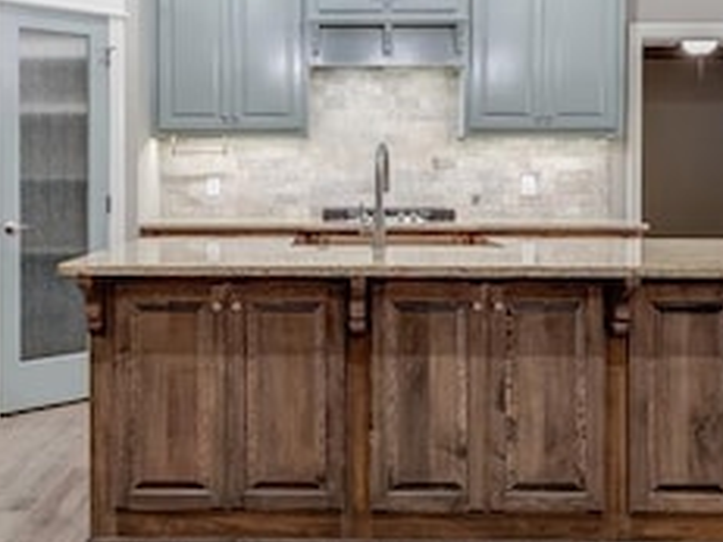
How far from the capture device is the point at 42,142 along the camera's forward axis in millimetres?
4887

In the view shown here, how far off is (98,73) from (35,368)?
1.55 meters

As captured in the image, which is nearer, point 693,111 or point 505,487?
point 505,487

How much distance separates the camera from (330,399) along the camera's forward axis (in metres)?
3.28

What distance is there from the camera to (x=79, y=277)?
3117mm

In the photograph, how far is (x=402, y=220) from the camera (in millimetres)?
5704

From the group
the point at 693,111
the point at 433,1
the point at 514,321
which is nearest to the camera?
the point at 514,321

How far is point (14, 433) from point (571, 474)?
2647mm

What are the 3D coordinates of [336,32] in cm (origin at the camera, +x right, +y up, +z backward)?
(-15, 141, -574)

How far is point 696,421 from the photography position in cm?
330

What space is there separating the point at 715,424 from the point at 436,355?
92cm

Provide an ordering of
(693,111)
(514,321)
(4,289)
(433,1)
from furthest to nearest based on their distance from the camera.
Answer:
1. (693,111)
2. (433,1)
3. (4,289)
4. (514,321)

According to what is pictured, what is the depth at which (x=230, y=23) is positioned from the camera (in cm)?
568

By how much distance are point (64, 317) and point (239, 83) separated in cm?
169

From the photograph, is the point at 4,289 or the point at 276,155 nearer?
the point at 4,289

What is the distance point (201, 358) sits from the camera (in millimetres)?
3245

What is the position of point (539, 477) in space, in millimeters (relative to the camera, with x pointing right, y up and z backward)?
(568, -654, -3309)

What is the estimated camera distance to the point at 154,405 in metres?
3.27

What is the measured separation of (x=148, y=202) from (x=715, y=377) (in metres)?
3.60

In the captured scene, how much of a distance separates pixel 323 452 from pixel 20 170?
2.43 meters

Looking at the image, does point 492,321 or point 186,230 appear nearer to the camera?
point 492,321

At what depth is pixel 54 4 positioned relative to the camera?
4.85 meters

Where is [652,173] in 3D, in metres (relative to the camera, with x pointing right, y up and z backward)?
(2.33, 0.80, -8.09)
